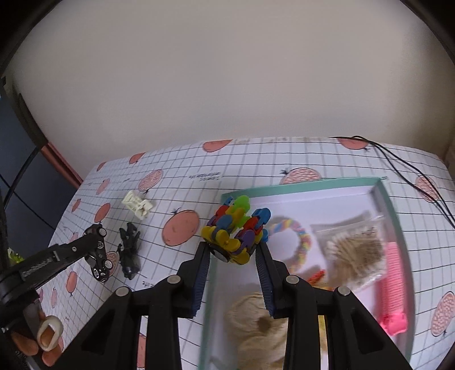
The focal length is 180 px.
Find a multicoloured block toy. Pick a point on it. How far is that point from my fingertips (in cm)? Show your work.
Where the fingertips would meet: at (232, 248), depth ≈ 12.9 cm
Multicoloured block toy: at (229, 217), depth ≈ 10.8 cm
Forward = object depth - fingertip depth = 10.8 - 12.9 = -2.1 cm
Right of the fingertips ≈ -0.2 cm
Down from the fingertips ≈ -2.6 cm
Distance = √(forward² + right² + down²) = √((-2.1)² + (-0.2)² + (-2.6)²) = 3.3 cm
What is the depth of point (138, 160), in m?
0.47
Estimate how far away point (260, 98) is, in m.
0.33
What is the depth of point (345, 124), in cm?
29.9
